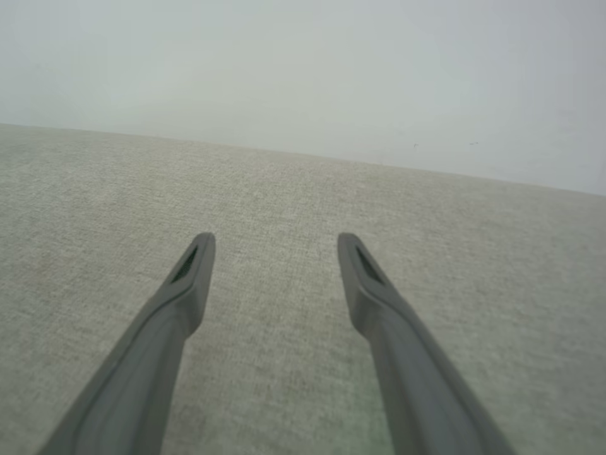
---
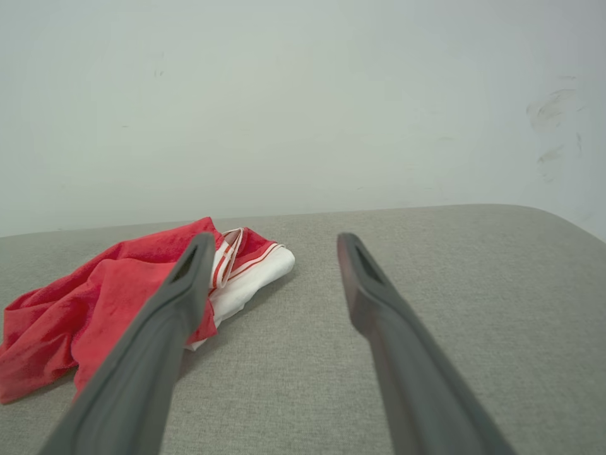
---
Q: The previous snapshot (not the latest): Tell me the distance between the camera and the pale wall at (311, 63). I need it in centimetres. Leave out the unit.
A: 40.3
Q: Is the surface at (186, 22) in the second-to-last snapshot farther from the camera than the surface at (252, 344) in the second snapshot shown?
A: yes
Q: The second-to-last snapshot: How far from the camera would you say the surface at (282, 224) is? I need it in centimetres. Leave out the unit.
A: 17.8
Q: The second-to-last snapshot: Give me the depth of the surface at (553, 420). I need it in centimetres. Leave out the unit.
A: 10.2
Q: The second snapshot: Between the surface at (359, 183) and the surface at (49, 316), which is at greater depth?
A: surface at (359, 183)
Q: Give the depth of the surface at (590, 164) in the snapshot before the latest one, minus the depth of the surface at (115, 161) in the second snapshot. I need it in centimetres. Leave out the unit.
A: -24.8
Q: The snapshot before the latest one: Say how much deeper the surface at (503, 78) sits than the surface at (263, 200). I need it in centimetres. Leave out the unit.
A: 17.7
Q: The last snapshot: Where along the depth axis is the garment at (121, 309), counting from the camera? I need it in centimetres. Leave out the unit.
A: 22.2
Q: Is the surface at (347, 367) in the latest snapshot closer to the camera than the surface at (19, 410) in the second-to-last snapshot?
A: no
